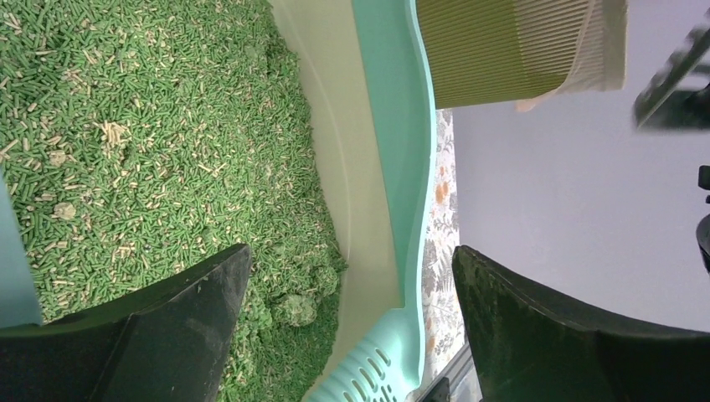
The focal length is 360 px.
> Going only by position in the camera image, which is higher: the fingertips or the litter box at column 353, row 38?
The litter box at column 353, row 38 is higher in the camera image.
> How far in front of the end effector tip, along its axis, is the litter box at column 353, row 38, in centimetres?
24.2 cm along the approach axis.
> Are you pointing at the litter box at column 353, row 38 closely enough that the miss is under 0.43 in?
no
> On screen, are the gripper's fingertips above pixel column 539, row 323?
Yes.
